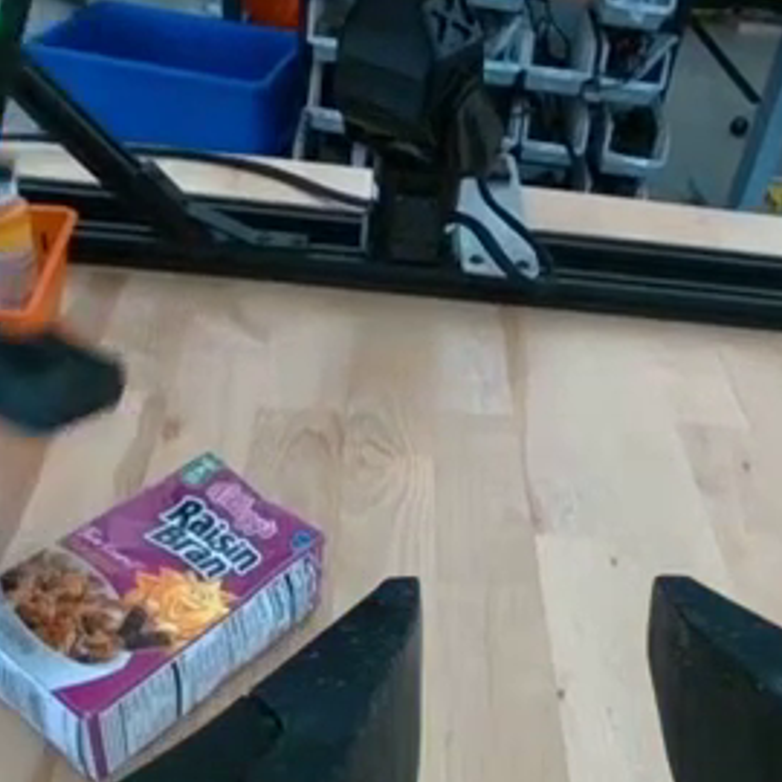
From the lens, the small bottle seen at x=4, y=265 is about 18.8in away.
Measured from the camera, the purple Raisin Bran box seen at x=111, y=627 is 12.8in away.
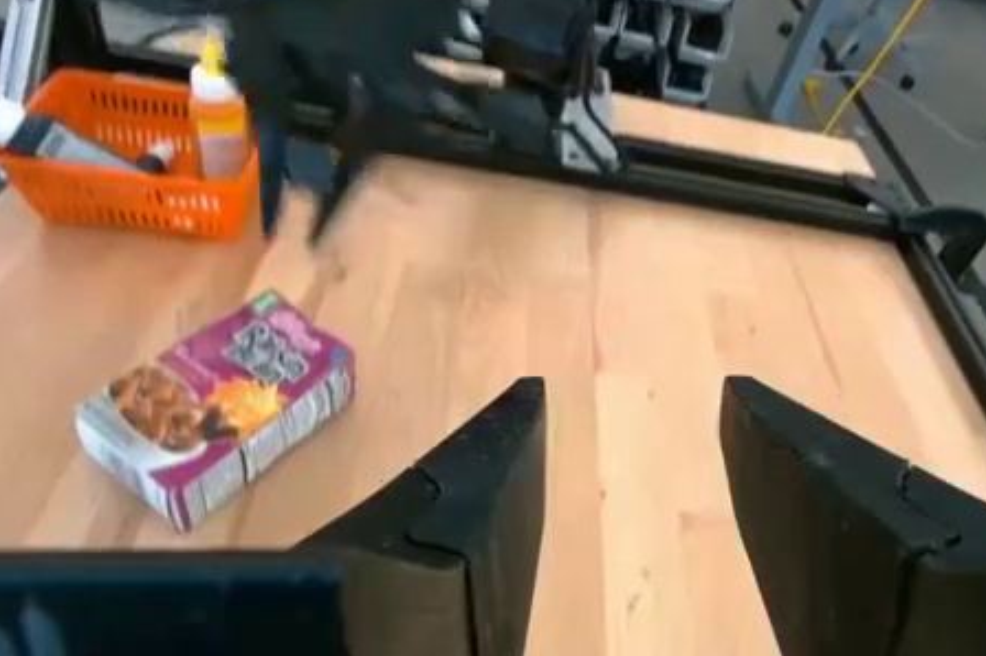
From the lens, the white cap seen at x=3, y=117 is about 17.2in away.
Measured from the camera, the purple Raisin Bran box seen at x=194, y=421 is 13.6in away.
